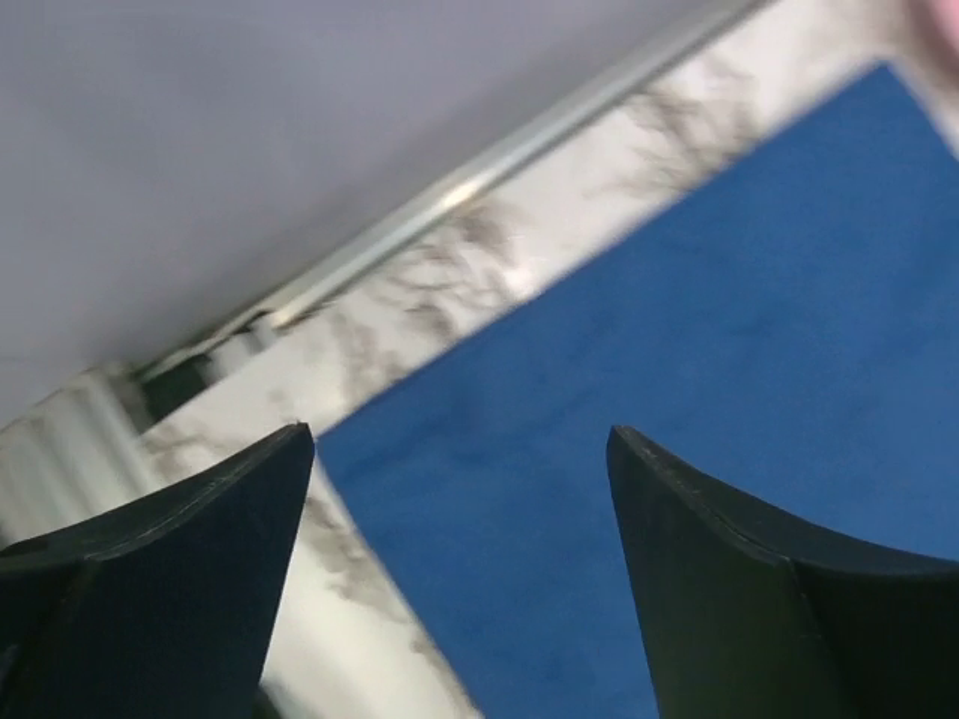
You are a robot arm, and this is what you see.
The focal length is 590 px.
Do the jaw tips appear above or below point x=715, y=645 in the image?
above
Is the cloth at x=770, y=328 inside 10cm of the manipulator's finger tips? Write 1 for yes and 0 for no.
0
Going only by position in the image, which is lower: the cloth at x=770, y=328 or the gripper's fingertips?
the gripper's fingertips
